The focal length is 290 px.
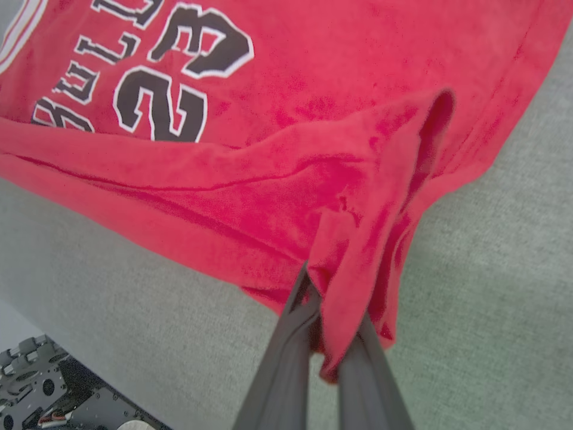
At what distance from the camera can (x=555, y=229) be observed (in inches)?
4.48

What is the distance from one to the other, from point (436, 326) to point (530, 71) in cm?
12.8

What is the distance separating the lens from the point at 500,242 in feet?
0.395

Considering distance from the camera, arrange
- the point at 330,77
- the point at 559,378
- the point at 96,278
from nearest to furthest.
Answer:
the point at 559,378 < the point at 330,77 < the point at 96,278

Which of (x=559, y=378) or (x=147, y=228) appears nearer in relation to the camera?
(x=559, y=378)

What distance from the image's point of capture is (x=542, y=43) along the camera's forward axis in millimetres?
125

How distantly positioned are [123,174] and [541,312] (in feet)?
0.758

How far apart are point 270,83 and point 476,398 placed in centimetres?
18.8

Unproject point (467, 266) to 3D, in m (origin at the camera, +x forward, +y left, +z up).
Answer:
(0.124, -0.082, -0.023)

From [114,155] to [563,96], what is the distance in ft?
0.808

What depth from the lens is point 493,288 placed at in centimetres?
11.9

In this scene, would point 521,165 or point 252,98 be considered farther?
point 252,98

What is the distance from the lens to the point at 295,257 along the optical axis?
0.464ft

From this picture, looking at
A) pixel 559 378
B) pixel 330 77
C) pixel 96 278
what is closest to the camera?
pixel 559 378

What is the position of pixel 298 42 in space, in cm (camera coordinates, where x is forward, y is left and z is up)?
(16.7, -0.7, 9.9)

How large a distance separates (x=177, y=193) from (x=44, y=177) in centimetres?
10.7

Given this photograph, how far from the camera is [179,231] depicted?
172 mm

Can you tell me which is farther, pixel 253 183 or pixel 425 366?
pixel 253 183

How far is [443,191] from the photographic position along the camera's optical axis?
0.126m

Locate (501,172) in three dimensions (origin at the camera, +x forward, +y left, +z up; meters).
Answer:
(0.124, -0.099, 0.019)

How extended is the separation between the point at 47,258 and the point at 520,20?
0.325 meters

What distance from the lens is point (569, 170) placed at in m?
0.115

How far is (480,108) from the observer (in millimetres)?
128
